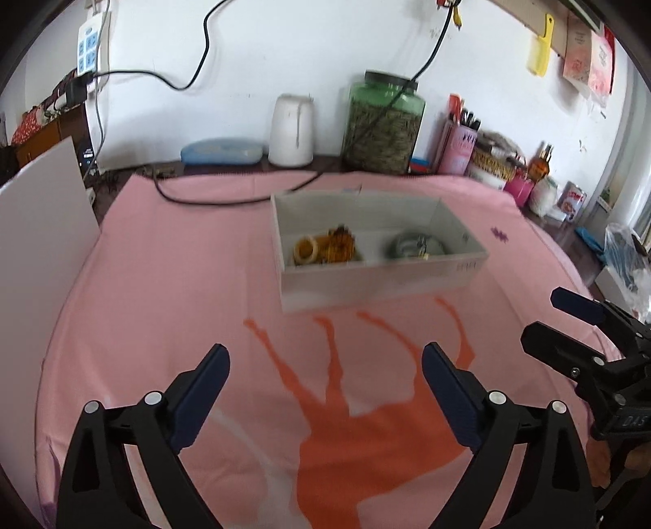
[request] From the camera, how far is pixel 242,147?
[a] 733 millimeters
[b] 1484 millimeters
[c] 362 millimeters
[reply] c
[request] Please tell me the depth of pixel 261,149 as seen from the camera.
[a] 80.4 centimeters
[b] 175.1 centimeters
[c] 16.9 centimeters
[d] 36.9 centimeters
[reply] d
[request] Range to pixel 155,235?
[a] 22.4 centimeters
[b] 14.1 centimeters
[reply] a
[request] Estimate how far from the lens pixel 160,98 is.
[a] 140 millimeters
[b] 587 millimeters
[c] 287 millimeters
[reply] c
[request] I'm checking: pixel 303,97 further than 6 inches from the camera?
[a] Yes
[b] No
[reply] a
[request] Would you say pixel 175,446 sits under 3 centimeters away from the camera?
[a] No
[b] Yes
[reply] a
